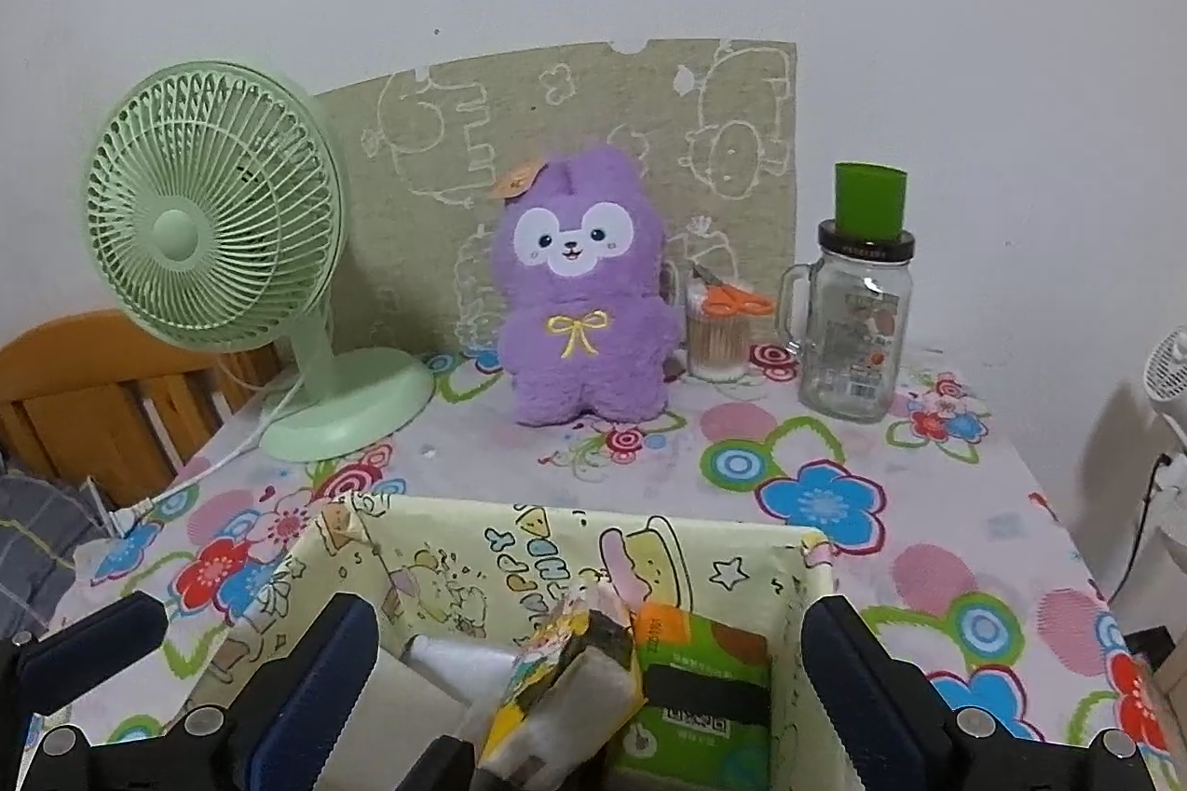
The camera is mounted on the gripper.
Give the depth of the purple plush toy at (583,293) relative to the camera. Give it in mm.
395

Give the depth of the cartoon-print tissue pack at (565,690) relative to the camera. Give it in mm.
145

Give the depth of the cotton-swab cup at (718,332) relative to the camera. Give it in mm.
439

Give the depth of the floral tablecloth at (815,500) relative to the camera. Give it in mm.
335

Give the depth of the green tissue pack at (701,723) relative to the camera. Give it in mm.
163

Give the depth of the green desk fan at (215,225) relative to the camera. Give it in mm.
279

